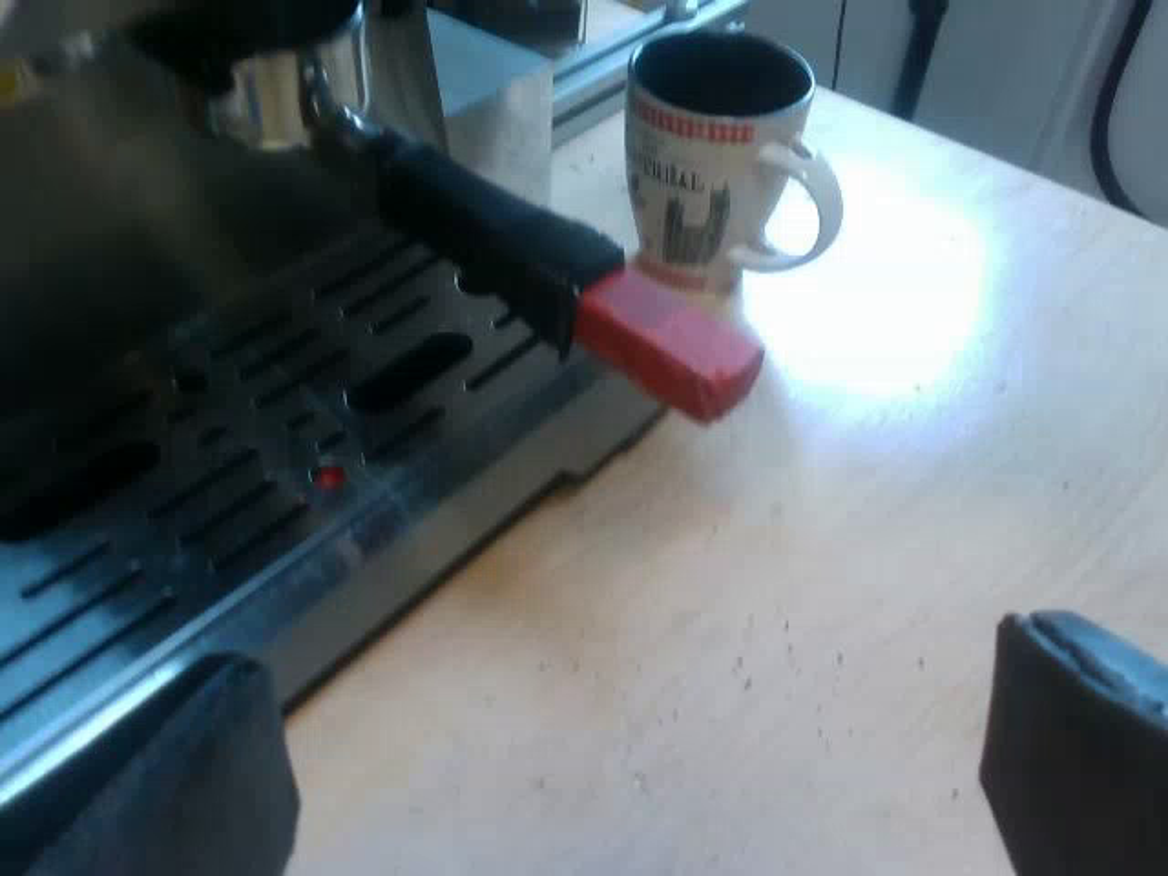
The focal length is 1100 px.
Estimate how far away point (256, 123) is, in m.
0.31
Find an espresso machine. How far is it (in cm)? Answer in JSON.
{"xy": [92, 219], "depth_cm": 37.1}
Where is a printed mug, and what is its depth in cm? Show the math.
Pixel: (703, 165)
Endpoints: (627, 174), (805, 145)
Size in the image = √((805 - 627)² + (174 - 145)²) = 180 px
Real size ≈ 7.9 cm
Distance = focal length · real size / size in the image = 1100 · 7.9 / 180 = 48.3 cm
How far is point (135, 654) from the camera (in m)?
0.31
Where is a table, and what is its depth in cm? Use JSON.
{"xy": [803, 603], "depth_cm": 40.4}
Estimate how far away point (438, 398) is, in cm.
38.5
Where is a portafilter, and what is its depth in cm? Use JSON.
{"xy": [274, 92], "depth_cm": 30.9}
